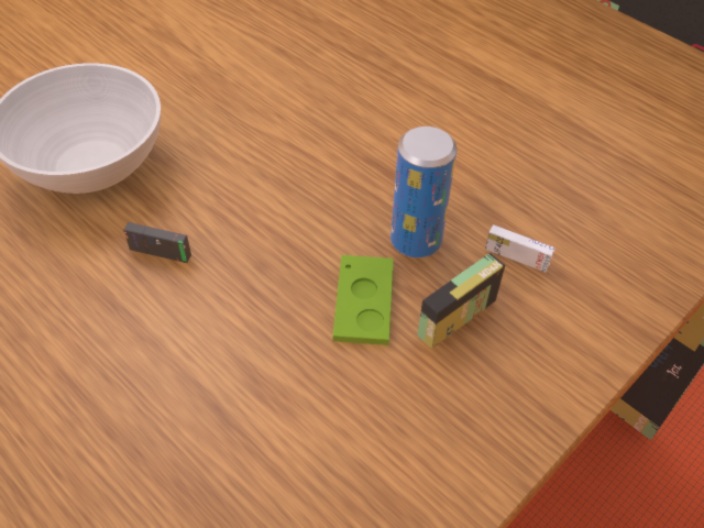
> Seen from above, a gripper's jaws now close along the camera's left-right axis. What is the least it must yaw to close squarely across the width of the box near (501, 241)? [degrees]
about 64 deg
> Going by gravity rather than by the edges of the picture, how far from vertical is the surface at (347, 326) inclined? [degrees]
about 90 deg
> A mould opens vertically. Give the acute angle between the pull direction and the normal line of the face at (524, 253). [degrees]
about 90 deg
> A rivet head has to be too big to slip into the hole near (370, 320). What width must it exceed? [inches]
about 1.0 inches
